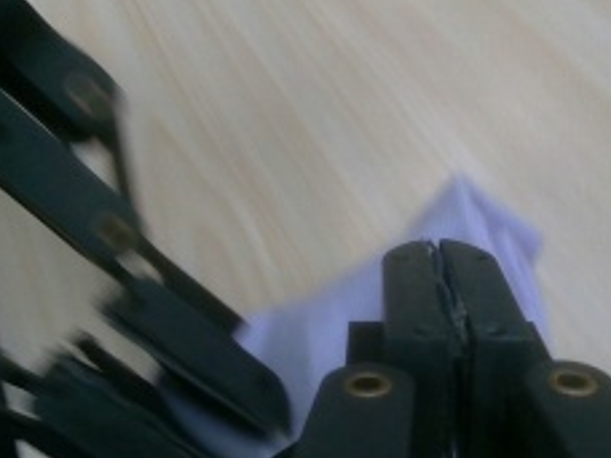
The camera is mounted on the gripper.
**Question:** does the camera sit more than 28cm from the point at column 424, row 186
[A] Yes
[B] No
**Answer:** [B] No

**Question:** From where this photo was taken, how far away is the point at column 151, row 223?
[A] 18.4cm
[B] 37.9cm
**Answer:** [A] 18.4cm

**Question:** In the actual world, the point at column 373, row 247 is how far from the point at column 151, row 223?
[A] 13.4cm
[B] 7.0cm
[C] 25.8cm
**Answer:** [B] 7.0cm

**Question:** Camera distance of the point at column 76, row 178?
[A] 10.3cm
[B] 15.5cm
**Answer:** [A] 10.3cm

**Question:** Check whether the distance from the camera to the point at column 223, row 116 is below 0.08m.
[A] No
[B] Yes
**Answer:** [A] No

